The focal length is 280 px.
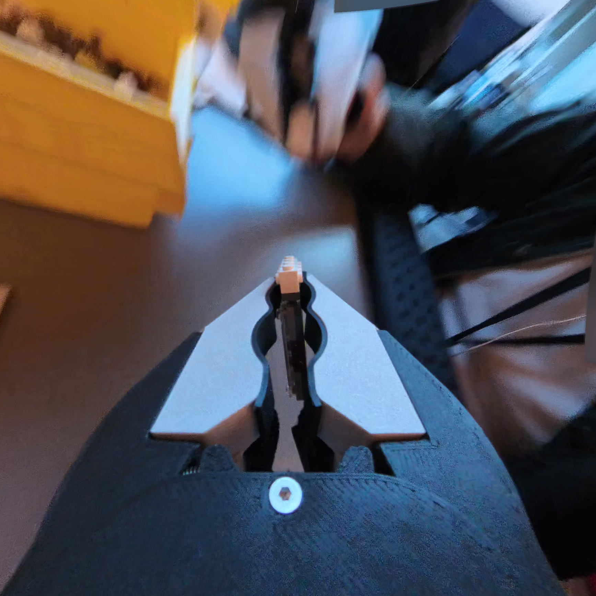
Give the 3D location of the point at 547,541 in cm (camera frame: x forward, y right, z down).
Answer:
(23.3, 21.0, 20.6)

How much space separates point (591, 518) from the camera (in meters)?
0.215

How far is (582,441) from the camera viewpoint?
0.774 ft

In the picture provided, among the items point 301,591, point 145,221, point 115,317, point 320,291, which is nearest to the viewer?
point 301,591

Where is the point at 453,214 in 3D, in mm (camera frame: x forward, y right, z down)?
(428, 236, -128)

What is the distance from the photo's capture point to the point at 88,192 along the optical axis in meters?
0.162

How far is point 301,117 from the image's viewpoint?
0.124 meters

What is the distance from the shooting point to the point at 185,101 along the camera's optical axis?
8.15 inches

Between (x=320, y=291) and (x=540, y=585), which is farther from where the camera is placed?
(x=320, y=291)

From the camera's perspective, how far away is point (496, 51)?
93.4 cm

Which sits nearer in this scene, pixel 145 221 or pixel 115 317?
pixel 115 317

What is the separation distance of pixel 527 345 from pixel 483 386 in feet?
0.210

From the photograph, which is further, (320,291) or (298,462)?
(298,462)

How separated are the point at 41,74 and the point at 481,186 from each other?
17.23 inches

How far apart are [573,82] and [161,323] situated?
6514mm

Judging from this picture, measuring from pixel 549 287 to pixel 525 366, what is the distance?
0.086 m

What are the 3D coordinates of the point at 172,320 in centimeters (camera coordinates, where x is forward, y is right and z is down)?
(18.2, -8.4, 1.5)

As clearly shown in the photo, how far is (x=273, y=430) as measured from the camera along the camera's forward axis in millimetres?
183

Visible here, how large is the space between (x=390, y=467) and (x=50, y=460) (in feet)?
0.515

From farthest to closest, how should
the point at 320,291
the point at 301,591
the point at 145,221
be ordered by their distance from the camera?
the point at 145,221
the point at 320,291
the point at 301,591

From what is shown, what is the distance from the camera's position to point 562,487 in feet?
0.752

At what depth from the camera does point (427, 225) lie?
45.1cm

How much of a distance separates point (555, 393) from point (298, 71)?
1.150ft
